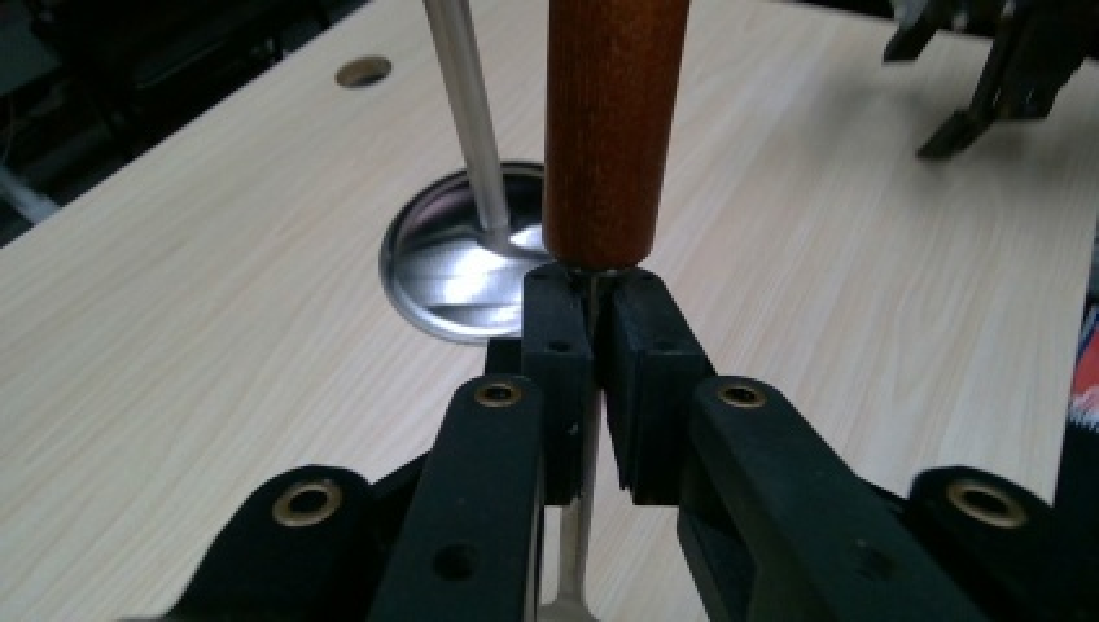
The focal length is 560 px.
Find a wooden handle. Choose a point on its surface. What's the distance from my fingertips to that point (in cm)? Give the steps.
Where the fingertips would meet: pixel (600, 343), depth ≈ 11.2 cm
Wooden handle: pixel (615, 37), depth ≈ 7.7 cm
Ahead = object depth - fingertip depth = 7.7 - 11.2 = -3.5 cm
Right of the fingertips ≈ -0.1 cm
Down from the fingertips ≈ -4.4 cm
Straight-line distance = sqrt(ahead^2 + right^2 + down^2) = sqrt((-3.5)^2 + (-0.1)^2 + (-4.4)^2) = 5.6 cm
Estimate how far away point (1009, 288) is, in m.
0.30
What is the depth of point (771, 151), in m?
0.38
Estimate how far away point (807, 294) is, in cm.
30.9
